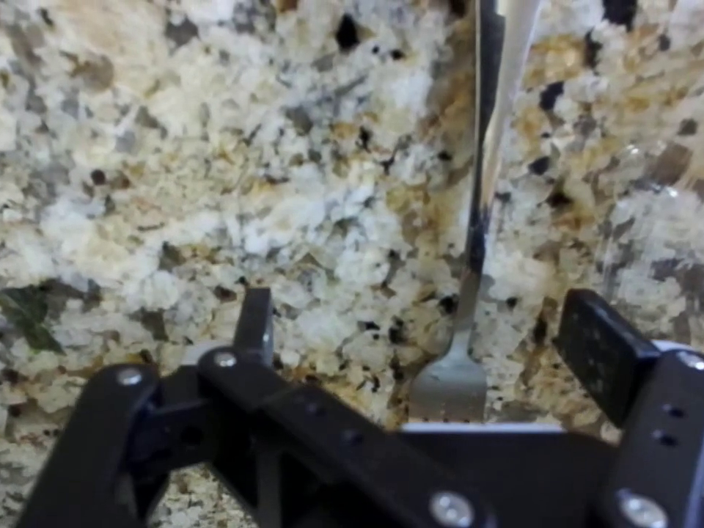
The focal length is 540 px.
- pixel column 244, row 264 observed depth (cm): 16.9
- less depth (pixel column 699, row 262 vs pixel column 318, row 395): pixel column 318, row 395
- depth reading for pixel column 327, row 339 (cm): 18.1
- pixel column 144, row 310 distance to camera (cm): 17.4
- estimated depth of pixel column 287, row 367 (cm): 18.5
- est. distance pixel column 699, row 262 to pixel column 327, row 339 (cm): 11.9
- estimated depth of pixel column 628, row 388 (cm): 13.2
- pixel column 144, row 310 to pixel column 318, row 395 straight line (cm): 10.1
